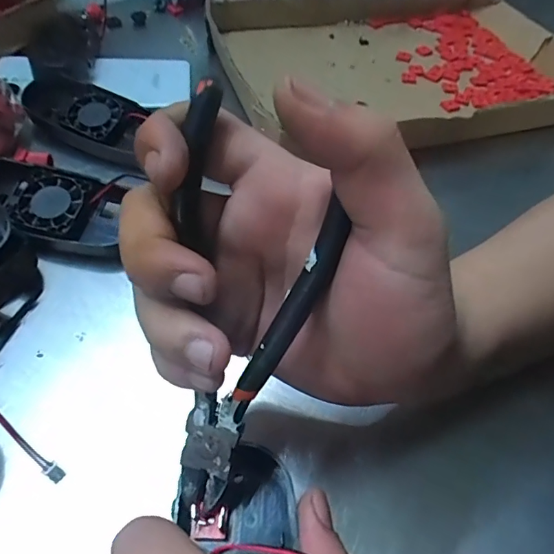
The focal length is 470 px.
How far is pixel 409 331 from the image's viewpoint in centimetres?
14.3

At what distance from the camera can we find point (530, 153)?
0.397 meters

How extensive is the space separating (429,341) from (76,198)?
0.238 meters

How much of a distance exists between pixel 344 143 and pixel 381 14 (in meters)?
0.476

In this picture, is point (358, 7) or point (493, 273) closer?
point (493, 273)

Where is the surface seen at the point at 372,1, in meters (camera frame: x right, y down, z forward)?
(0.103, -0.296, 0.502)

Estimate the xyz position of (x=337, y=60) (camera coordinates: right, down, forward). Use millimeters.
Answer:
(59, -213, 462)

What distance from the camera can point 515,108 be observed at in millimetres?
367

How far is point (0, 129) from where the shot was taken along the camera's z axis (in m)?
0.313

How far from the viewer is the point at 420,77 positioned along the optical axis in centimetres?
44.2

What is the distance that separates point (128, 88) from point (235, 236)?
290 mm

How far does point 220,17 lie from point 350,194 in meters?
0.427

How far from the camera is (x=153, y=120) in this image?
0.146 metres

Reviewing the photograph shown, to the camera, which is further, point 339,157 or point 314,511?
point 314,511

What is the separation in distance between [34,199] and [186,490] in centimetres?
20.8

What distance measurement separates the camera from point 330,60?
46.4 centimetres

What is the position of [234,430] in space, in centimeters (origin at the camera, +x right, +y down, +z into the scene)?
(-1.5, 5.5, 16.8)

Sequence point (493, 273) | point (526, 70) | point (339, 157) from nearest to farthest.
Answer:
point (339, 157) < point (493, 273) < point (526, 70)

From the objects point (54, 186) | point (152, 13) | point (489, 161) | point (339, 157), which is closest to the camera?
point (339, 157)

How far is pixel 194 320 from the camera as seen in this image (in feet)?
0.491

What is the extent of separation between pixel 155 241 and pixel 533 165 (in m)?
0.360

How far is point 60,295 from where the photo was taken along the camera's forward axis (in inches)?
10.67

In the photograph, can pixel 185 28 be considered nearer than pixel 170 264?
No
